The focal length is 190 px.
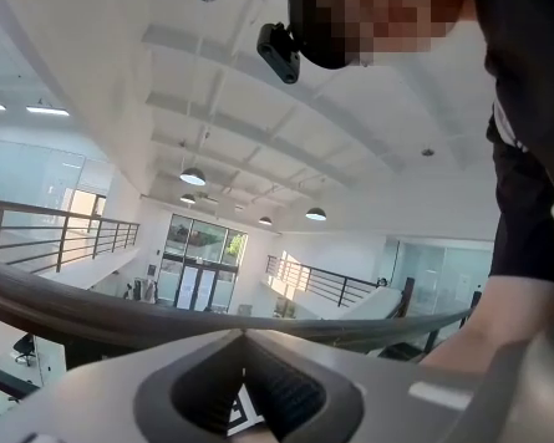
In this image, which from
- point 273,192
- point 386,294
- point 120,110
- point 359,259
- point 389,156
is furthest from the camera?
point 273,192

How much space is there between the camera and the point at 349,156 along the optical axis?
14.172 feet

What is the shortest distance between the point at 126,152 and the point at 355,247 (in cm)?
604.6

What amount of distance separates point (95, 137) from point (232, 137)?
2.90m

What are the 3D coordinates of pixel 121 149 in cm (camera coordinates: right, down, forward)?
(-297.6, -153.0, 289.5)

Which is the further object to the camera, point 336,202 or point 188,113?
point 336,202

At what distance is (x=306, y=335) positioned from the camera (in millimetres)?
285

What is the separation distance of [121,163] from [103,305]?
4.44 meters

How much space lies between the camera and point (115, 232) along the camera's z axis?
12.401ft

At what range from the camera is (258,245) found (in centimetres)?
740.9

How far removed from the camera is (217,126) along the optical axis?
359.3 cm

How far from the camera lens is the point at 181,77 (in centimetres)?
263.3

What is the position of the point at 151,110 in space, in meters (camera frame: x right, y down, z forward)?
(-2.633, -2.570, 3.345)

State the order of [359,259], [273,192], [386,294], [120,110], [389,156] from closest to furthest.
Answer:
[120,110], [386,294], [389,156], [359,259], [273,192]

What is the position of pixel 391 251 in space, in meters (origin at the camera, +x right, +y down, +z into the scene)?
(3.231, 0.781, 5.020)

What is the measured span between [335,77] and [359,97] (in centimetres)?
50.8

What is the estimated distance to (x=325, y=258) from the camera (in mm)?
5789

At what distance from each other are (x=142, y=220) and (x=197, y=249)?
2.37m

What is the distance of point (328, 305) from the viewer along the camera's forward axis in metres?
4.75

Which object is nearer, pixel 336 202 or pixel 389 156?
pixel 389 156

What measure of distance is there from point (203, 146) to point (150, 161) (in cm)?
195.8

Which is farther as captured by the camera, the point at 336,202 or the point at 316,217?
the point at 336,202

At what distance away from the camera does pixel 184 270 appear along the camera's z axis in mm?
6493
